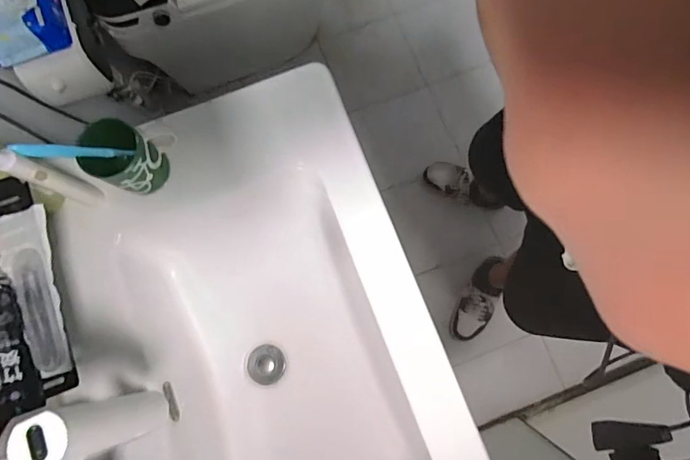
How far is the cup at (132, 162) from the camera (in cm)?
61.0
